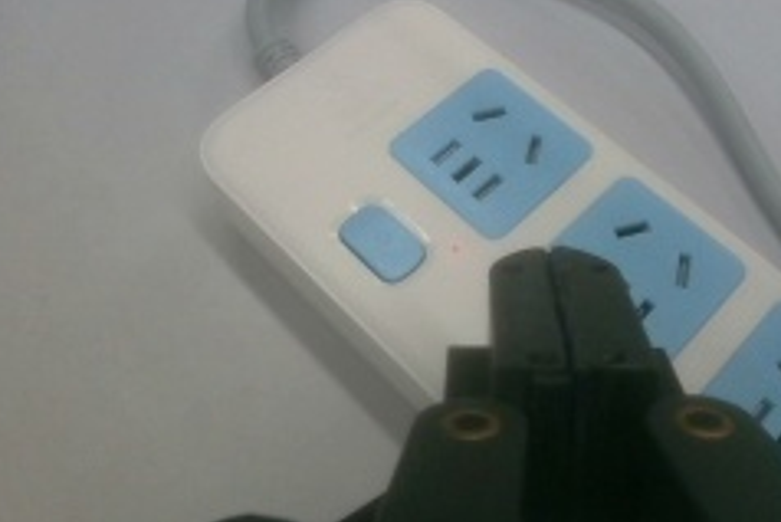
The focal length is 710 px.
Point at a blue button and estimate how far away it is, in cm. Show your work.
Location: (382, 244)
Edges: (351, 214), (415, 270)
Apparent size = √((415 − 351)² + (270 − 214)²) = 85 px
Actual size ≈ 1.9 cm
Depth = focal length × actual size ÷ apparent size = 710 × 1.9 ÷ 85 = 15.9 cm
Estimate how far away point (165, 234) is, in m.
0.177
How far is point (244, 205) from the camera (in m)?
0.151
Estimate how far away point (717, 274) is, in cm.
14.7
